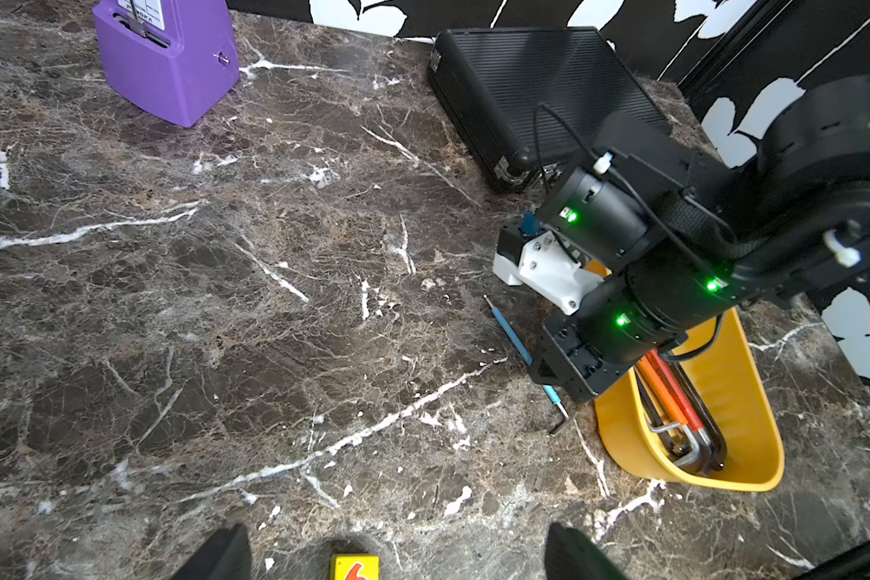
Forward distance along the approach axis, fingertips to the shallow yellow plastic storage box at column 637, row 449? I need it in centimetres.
Still 19.6 cm.

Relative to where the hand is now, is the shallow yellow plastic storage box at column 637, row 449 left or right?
The answer is right.

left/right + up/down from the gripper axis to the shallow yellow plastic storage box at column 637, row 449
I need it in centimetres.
Shift 20.0 cm right and 15.8 cm down.

